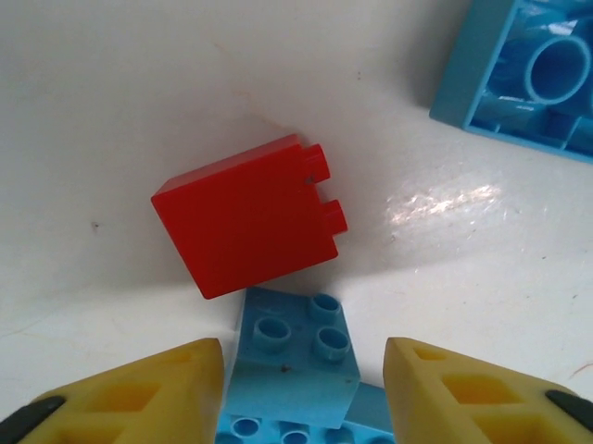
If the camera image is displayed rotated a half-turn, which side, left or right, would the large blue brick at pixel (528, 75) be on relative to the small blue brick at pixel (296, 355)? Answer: left
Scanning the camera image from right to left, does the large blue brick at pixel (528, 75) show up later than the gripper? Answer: no
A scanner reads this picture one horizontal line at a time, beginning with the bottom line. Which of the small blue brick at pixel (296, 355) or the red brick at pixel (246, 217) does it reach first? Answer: the small blue brick
